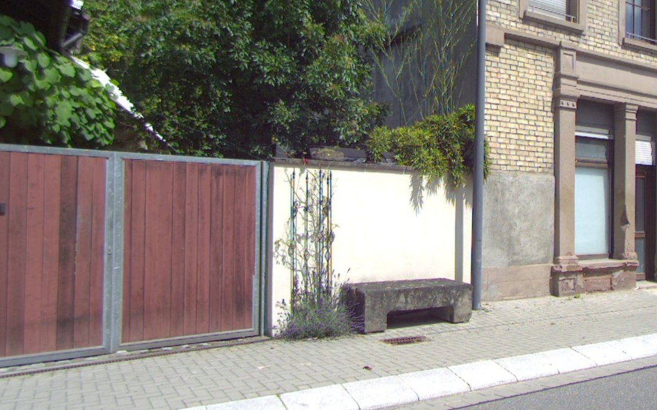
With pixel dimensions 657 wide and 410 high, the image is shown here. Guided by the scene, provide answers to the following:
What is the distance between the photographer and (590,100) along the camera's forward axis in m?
9.50

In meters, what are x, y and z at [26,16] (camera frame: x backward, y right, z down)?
(-5.30, -2.57, -1.57)

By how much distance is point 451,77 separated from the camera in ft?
27.2

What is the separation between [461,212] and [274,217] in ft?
9.15

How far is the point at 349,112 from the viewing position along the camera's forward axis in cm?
775

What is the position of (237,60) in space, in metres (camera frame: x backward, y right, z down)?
(-7.60, -1.15, -1.81)

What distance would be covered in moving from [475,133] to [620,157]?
3690 mm

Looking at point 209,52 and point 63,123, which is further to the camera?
point 63,123

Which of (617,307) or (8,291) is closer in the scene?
(8,291)

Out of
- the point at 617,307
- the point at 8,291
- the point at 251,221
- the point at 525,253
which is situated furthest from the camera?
the point at 525,253

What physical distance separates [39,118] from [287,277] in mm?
3389

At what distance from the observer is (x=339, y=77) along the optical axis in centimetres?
741

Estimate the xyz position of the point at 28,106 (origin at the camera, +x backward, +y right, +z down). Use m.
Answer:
(-6.34, -3.05, -0.98)

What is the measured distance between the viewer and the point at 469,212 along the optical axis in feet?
25.2

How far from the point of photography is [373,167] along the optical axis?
7.12m

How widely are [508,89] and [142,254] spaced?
5.51m

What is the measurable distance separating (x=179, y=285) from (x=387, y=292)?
87.0 inches

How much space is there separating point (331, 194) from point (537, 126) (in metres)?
3.77

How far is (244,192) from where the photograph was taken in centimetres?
655

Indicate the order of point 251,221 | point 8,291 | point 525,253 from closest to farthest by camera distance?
point 8,291 → point 251,221 → point 525,253

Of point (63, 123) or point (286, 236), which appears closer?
point (286, 236)

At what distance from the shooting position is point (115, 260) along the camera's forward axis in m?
5.90

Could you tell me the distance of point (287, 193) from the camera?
6.59m
